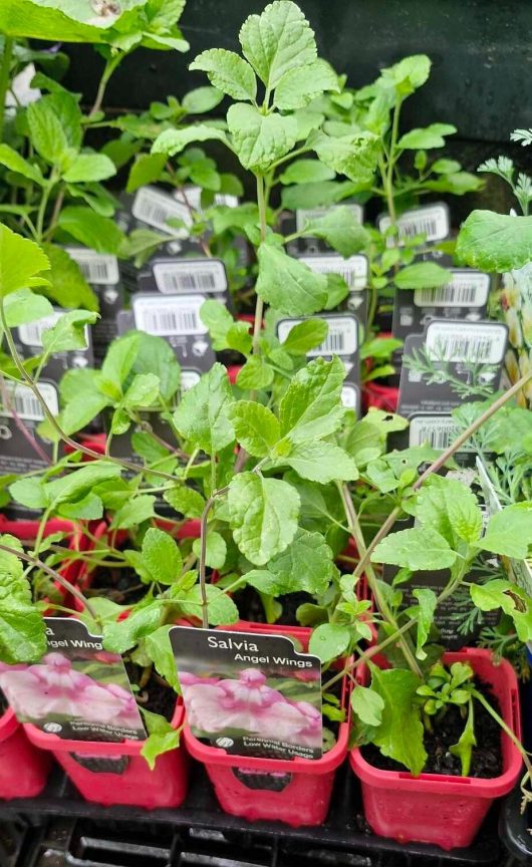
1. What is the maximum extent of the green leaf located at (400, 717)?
5.6 cm
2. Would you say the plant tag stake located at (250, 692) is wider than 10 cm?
No
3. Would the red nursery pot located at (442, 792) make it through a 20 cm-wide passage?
Yes
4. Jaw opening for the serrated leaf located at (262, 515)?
3.7 cm
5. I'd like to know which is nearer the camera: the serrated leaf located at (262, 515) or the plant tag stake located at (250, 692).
The serrated leaf
